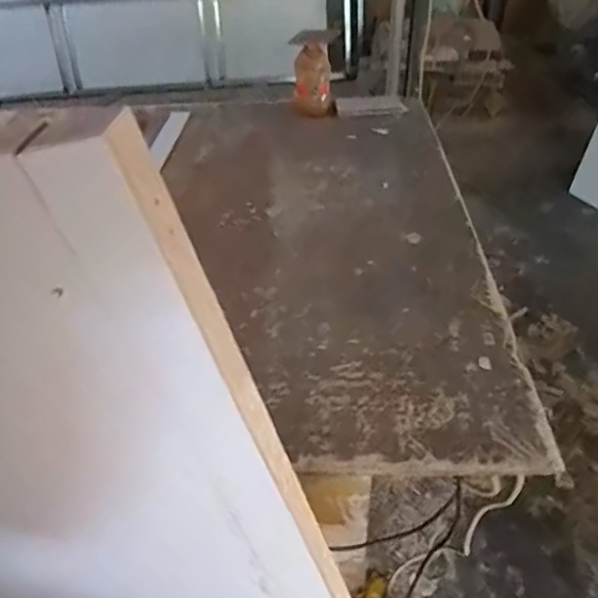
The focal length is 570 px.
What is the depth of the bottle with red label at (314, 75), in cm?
150.1
